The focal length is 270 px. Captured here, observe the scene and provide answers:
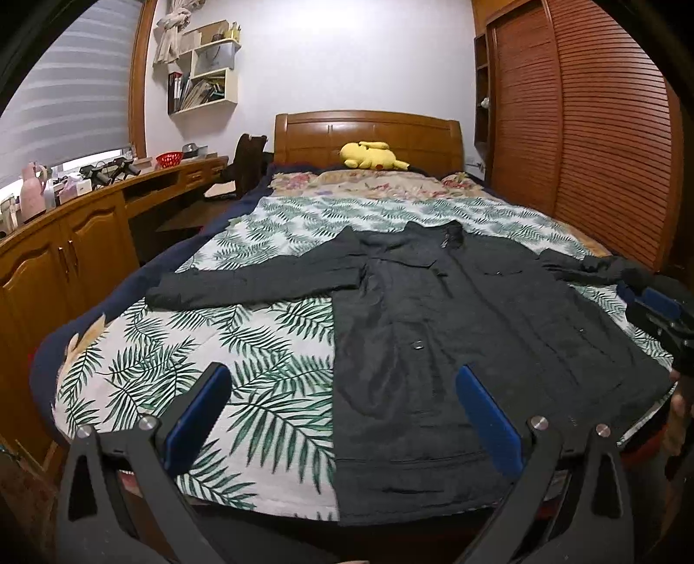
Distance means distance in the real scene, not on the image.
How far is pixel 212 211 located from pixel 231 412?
136.2 cm

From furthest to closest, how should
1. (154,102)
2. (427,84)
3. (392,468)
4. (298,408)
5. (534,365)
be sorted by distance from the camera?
(427,84) → (154,102) → (534,365) → (298,408) → (392,468)

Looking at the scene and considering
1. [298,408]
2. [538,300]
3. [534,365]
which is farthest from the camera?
[538,300]

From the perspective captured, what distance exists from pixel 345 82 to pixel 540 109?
142.3 centimetres

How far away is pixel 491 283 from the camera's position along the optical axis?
0.476 metres

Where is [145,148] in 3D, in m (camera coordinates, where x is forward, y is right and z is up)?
(1.287, -1.394, 0.982)

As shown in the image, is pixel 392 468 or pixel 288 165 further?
pixel 288 165

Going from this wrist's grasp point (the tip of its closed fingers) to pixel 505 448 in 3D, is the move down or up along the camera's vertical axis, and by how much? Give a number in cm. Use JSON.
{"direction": "down", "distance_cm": 1.7}

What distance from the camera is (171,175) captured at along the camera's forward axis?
121.9cm

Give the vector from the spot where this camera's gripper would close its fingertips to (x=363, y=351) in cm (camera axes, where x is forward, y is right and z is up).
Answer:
(16.7, 2.2, -3.7)

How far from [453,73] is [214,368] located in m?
2.477

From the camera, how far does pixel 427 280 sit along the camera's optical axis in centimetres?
47.6

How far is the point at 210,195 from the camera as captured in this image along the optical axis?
1475 millimetres

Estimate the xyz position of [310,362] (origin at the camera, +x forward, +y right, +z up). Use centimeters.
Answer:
(30.2, -4.0, -8.6)

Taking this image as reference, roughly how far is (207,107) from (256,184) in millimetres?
968

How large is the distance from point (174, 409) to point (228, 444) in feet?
0.483

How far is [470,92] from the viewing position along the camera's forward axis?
5.219 feet

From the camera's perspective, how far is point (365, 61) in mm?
1516

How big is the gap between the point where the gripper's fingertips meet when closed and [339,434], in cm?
9.2

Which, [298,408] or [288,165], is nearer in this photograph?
[298,408]

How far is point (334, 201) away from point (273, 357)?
35.73 inches

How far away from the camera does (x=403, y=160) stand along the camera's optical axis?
1803 millimetres

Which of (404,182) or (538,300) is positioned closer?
(538,300)

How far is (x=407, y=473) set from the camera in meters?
0.158

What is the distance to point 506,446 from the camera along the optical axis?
6.3cm

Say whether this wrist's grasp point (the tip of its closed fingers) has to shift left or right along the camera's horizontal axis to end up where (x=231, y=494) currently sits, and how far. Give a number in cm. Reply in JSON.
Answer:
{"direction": "left", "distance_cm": 8.9}

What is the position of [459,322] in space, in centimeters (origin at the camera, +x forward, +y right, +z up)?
(35.8, 16.7, -4.9)
